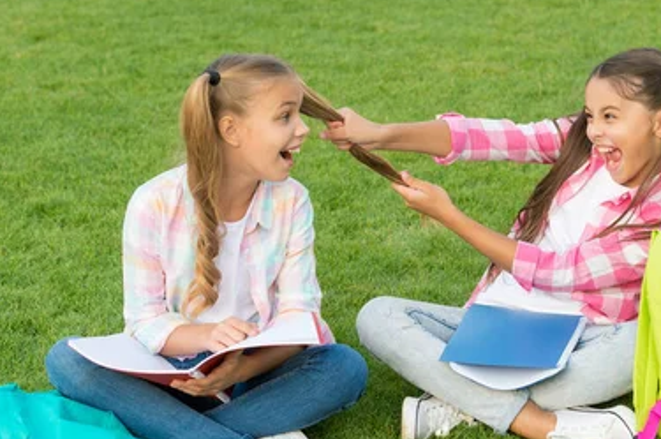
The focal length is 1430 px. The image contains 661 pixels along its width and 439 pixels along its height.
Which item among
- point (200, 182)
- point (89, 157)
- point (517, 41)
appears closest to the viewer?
point (200, 182)

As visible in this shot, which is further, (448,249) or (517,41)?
(517,41)

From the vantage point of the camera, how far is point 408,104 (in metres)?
7.73

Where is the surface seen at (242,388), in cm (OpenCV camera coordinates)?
(-25, 49, 411)

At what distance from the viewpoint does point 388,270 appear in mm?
5504

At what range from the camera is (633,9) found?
9.74 metres

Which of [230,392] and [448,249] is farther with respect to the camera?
[448,249]

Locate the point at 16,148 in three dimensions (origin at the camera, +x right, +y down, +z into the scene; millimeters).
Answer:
(-1533, -344, 7049)

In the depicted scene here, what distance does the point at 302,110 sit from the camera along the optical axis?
406cm

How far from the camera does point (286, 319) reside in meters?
3.86

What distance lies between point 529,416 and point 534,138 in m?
0.96

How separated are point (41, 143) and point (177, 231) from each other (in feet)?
11.0

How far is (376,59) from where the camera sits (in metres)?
8.69

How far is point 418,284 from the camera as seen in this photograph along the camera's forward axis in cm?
530

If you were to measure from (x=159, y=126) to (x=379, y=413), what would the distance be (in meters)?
3.58

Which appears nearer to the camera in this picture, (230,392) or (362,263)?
(230,392)

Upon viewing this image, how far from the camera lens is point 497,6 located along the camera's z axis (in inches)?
395

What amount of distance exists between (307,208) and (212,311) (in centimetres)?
40

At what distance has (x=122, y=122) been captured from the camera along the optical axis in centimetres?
749

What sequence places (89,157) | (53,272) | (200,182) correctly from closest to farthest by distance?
(200,182) < (53,272) < (89,157)

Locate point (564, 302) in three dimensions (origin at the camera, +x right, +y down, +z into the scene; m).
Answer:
(0.69, 0.24, 4.20)

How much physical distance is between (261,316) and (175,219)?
364mm

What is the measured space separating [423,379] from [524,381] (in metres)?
0.31
